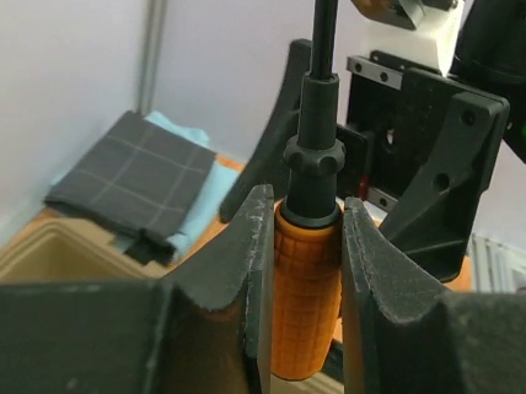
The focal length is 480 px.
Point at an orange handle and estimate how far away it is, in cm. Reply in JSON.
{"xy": [309, 266], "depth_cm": 8.8}
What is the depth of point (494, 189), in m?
0.950
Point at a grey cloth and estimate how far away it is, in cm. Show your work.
Position in the image: (139, 179)
Endpoints: (83, 155), (189, 208)
Span in the image = sqrt((189 - 83)^2 + (208 - 155)^2) = 119 px
True span ≈ 19.0 cm
Distance = focal length * true span / span in the image = 480 * 19.0 / 119 = 76.6 cm
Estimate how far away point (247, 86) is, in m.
0.937
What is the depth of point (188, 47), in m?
0.921
